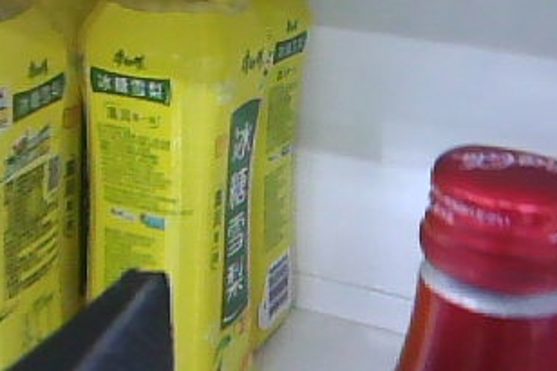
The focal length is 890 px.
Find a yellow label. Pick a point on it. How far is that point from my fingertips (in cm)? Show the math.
Where the fingertips would meet: pixel (392, 332), depth ≈ 12.0 cm
Yellow label: pixel (172, 80), depth ≈ 30.7 cm
Ahead = object depth − fingertip depth = 30.7 − 12.0 = 18.7 cm
Right of the fingertips ≈ -7.6 cm
Down from the fingertips ≈ -4.0 cm
Distance = √(ahead² + right² + down²) = √(18.7² + (-7.6)² + (-4.0)²) = 20.6 cm
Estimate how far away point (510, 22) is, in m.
0.395
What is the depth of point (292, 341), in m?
0.445
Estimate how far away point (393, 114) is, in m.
0.421
